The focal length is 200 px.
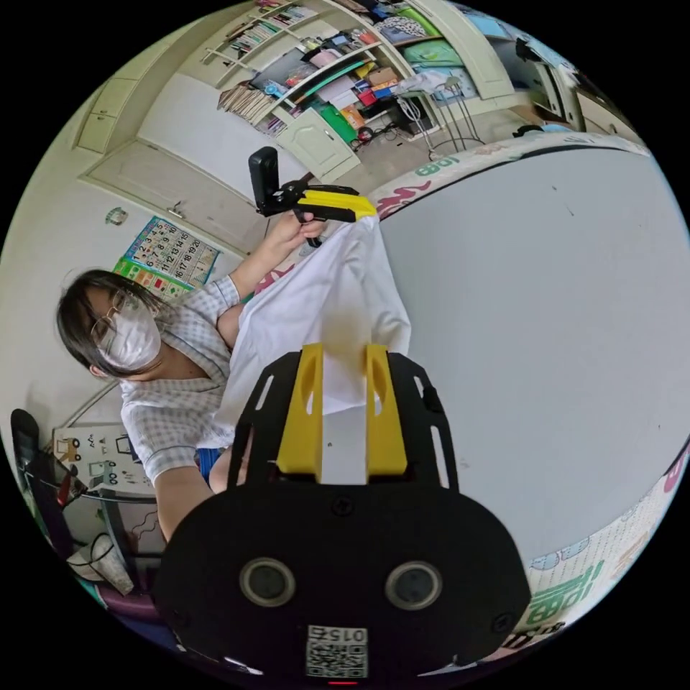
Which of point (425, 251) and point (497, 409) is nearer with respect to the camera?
point (497, 409)

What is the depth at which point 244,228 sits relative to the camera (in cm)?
205.9

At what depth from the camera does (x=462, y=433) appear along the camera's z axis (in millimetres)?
188

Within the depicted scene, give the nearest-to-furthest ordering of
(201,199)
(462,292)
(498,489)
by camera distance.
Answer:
(498,489), (462,292), (201,199)

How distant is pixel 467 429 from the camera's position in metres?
0.186

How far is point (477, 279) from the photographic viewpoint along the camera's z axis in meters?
0.210

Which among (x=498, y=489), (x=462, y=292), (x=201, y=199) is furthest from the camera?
(x=201, y=199)

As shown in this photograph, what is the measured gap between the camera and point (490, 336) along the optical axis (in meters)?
0.192

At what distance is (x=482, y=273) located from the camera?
0.207 m

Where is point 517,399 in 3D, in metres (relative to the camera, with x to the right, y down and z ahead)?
(0.174, 0.049, 0.161)

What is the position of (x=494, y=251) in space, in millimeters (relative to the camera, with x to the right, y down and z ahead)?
(187, -126, 198)

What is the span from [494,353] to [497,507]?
0.559 ft

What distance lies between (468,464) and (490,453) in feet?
0.087

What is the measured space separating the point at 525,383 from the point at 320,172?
225.1 centimetres

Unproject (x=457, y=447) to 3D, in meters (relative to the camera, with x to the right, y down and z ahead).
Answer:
(0.120, 0.104, 0.187)

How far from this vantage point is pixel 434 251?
251 millimetres

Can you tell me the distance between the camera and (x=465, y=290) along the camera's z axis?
0.715ft

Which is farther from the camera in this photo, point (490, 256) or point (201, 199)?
point (201, 199)

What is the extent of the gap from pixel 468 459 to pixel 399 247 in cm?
30.1

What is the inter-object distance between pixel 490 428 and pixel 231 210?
2978mm

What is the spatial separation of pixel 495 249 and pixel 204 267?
223.2cm

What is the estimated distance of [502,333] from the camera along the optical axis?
183mm
